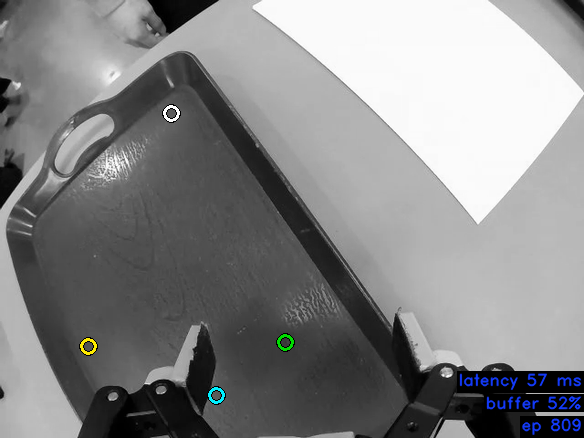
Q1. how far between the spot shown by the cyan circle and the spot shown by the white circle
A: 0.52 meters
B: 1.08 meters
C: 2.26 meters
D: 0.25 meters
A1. D

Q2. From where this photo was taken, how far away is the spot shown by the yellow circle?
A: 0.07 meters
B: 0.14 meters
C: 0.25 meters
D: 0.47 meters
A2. C

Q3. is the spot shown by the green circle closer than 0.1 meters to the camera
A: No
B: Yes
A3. A

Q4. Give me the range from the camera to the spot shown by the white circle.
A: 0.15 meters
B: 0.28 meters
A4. B

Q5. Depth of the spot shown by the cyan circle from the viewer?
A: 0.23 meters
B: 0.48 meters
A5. A

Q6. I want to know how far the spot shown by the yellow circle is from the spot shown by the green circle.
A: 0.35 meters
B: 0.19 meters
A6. B

